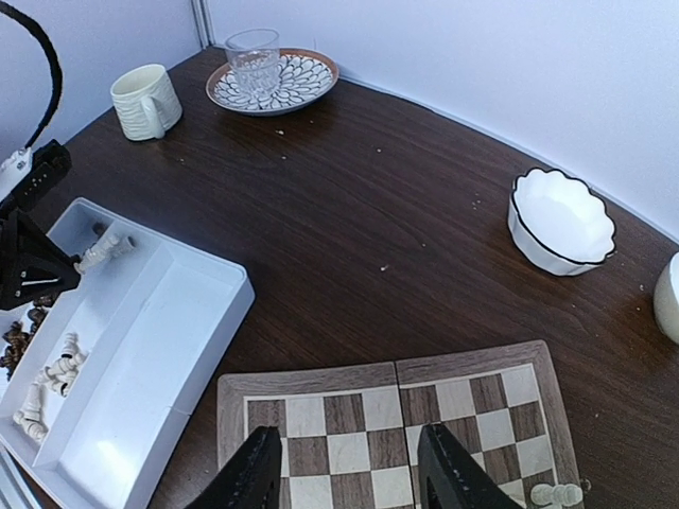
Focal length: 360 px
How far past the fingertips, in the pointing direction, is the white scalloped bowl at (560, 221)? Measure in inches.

Approx. 12.1 in.

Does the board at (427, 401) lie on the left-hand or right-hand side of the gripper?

Right!

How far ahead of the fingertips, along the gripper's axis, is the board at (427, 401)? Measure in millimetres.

128 mm from the fingertips.

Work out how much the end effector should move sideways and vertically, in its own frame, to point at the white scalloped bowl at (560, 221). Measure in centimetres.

Go 26.3 cm right and 3.3 cm down.

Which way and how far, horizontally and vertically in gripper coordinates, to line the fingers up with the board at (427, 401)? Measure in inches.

The gripper should go 2.4 in right and 4.8 in down.

